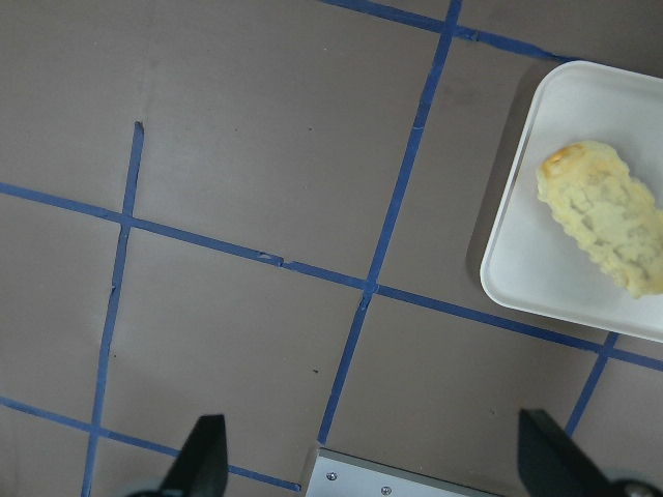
[request] I want to know how far pixel [192, 205] is from the camera. Round it.
[reply] 46 cm
[request] Find the distance between pixel [197, 121] and the camera. Round it.
[reply] 44 cm
[request] Would you say pixel [544, 20] or pixel [252, 269] is farther from the camera?
[reply] Pixel [252, 269]
[request] Estimate depth: pixel [488, 380]. Round it.
[reply] 48 cm
[request] Between pixel [573, 254] and pixel [252, 269], how far is it? Round it.
[reply] 30 cm
[request] How far into the scene is pixel [573, 254], counting from the camera? Round it.
[reply] 44 cm
[request] Is pixel [124, 170] more distant from the camera than 100 cm? Yes or no?
[reply] No
